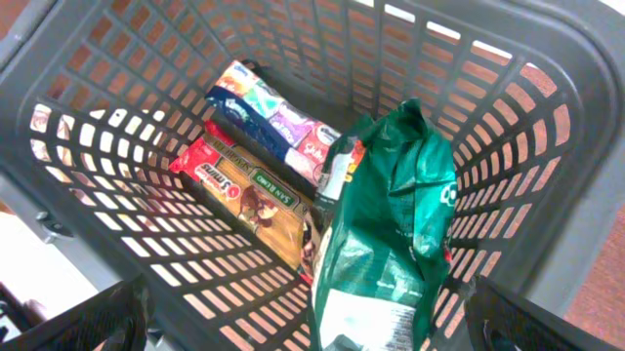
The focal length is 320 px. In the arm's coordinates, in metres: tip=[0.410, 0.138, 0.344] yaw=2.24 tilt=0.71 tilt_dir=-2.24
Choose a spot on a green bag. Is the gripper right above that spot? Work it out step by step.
Green bag: at (381, 266)
Going straight down, the gripper lands at: (342, 274)
Gap right in the picture ~ 0.023 m
Gap up in the picture ~ 0.005 m
Picture right, in the arm's axes = (cos(yaw), sin(yaw)) = (cos(2.24), sin(2.24)) = (-0.620, 0.784)
Picture up, in the arm's axes = (-sin(yaw), cos(yaw)) = (-0.784, -0.620)
Move = gap right * picture right + gap up * picture up = 0.023 * (-0.620, 0.784) + 0.005 * (-0.784, -0.620) = (-0.018, 0.015) m
Goal = tip + move = (0.410, 0.138) + (-0.018, 0.015) = (0.392, 0.153) m
Length of the move = sqrt((-0.018)**2 + 0.015**2) = 0.023 m
Lined up (within 0.02 m)? 0.023 >= 0.02, so no
